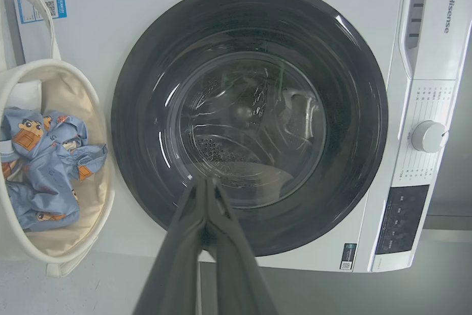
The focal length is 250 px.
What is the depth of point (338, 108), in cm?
42.3
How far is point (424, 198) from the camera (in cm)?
44.8
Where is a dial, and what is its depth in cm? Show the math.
Pixel: (428, 136)
Edge pixels: (422, 151), (431, 120)
Size in the image = √((431 − 422)² + (151 − 120)²) = 32 px
Real size ≈ 5.2 cm
Depth = focal length × real size / size in the image = 250 × 5.2 / 32 = 40.6 cm
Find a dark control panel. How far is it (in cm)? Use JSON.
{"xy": [401, 217], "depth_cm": 46.3}
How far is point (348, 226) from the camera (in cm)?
48.4
